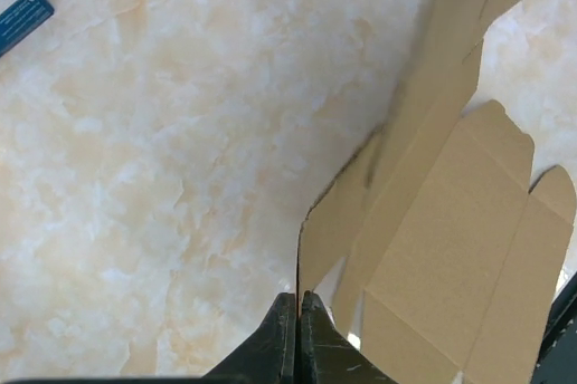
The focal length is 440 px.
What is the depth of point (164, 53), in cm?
38.7
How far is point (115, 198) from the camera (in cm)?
38.1
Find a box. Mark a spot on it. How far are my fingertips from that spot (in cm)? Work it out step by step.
Where the fingertips would meet: pixel (300, 304), depth ≈ 14.9 cm
Box: pixel (444, 239), depth ≈ 35.3 cm
Ahead = object depth - fingertip depth = 35.3 - 14.9 = 20.4 cm
Right of the fingertips ≈ 11.8 cm
Down from the fingertips ≈ -2.7 cm
Total distance = √(ahead² + right² + down²) = √(20.4² + 11.8² + (-2.7)²) = 23.7 cm
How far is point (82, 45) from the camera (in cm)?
38.9
